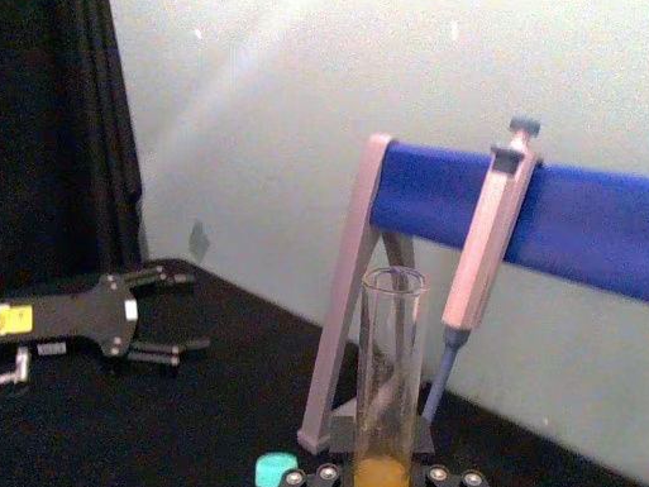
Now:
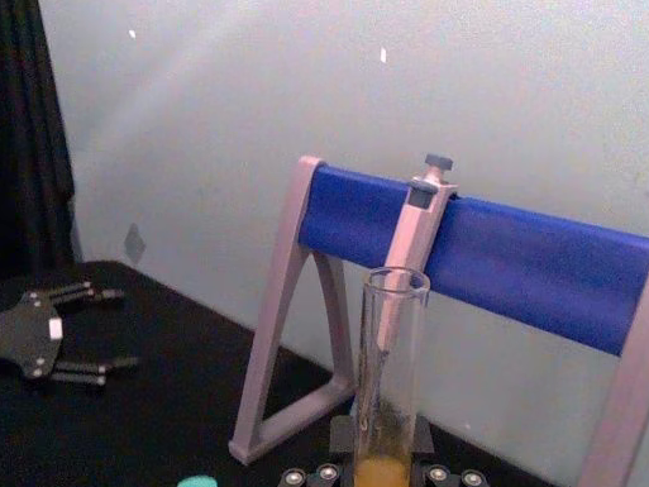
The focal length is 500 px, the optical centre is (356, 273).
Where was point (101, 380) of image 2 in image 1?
[175, 360]
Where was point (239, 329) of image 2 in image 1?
[304, 323]
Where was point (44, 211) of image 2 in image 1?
[115, 212]
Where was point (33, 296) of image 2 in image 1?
[109, 279]
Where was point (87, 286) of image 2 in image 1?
[160, 271]
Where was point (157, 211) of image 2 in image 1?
[222, 207]
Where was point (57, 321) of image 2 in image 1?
[132, 303]
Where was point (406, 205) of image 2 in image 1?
[491, 172]
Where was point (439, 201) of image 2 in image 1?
[526, 168]
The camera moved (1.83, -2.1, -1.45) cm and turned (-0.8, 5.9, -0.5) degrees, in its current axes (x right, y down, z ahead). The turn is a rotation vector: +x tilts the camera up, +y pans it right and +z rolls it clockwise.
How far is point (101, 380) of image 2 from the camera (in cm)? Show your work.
In image 1: (175, 360)
Lens distortion: small
Without the rotation = (175, 360) rotated by (0.8, -5.9, 0.5) degrees = (114, 355)
Disparity in y = 355 - 380 = -25 px
Pixels from centre = 355 - 273 = 82 px
Depth = (focal length * move down - pixels from centre * move ahead) / disparity = (500 * (-2.1) - 82 * (-1.45)) / (-25) = (-1050 - (-118.9)) / (-25) = -931.1 / (-25) = 37.2 cm
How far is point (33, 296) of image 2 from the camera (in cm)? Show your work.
In image 1: (109, 279)
Lens distortion: small
Without the rotation = (109, 279) rotated by (0.8, -5.9, 0.5) degrees = (41, 270)
Disparity in y = 270 - 296 = -26 px
Pixels from centre = 270 - 273 = -3 px
Depth = (focal length * move down - pixels from centre * move ahead) / disparity = (500 * (-2.1) - (-3) * (-1.45)) / (-26) = (-1050 - 4.35) / (-26) = -1054.35 / (-26) = 40.6 cm
